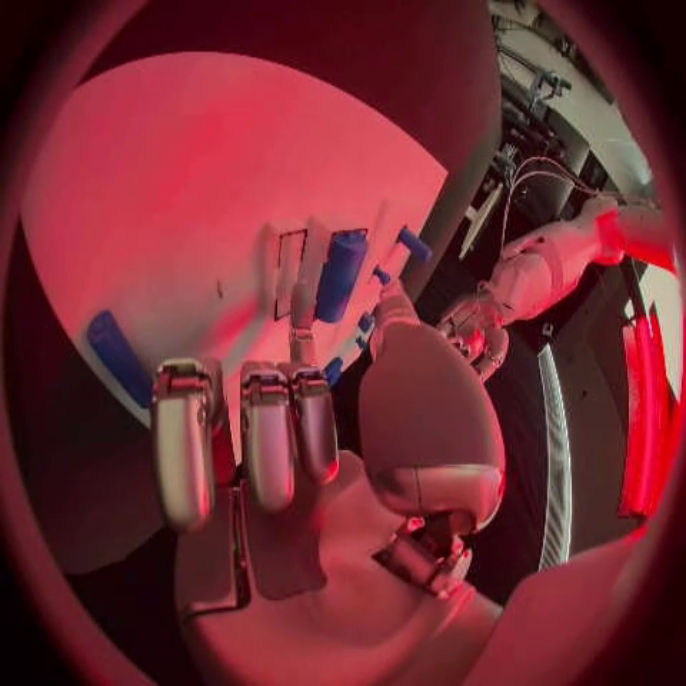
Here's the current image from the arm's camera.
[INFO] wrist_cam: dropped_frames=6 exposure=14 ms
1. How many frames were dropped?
6 frames
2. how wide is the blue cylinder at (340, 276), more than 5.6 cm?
no
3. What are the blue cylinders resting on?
a pale tabletop
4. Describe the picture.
A red-lit fisheye view from a robot's wrist shows its metallic fingers in front of a pale table with blue cylinders on it, with another robot arm at the right.
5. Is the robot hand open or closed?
The hand is open.
